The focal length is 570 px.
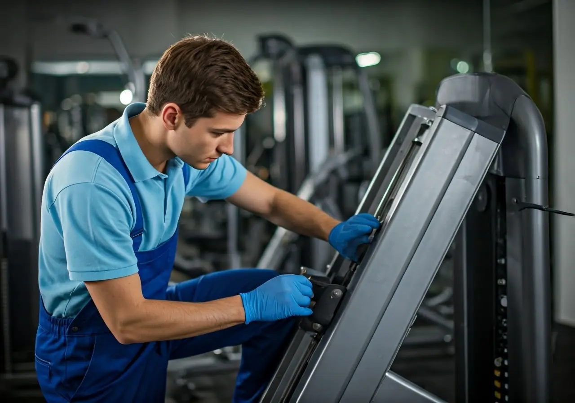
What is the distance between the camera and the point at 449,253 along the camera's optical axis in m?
3.31

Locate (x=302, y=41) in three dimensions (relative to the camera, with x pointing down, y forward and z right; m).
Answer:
(-1.96, 6.97, 0.18)

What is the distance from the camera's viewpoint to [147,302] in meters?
1.20

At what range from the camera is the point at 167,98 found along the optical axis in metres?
1.22

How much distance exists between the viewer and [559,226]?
133 inches

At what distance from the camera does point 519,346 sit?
4.49 feet

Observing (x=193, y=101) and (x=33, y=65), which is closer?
(x=193, y=101)

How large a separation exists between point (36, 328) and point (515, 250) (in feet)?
8.14

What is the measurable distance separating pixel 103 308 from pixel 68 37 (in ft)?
20.9

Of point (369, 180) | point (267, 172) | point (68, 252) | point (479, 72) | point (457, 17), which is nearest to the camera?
point (68, 252)

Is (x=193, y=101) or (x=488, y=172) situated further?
(x=488, y=172)

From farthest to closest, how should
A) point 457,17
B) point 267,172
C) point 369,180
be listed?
point 457,17 > point 267,172 > point 369,180

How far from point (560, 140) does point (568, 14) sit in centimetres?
71

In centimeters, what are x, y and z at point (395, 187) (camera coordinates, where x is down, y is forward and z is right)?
(-4, 147, 28)

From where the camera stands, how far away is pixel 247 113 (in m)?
1.32

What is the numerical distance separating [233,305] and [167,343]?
305 millimetres

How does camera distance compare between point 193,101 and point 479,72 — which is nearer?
point 193,101

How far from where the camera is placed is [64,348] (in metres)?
1.34

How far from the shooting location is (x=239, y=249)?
393cm

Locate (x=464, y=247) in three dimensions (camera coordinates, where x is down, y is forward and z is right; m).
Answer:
(0.13, 1.56, 0.49)

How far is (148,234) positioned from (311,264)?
166cm

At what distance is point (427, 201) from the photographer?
1.23 m

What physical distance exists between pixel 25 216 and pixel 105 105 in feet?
14.0
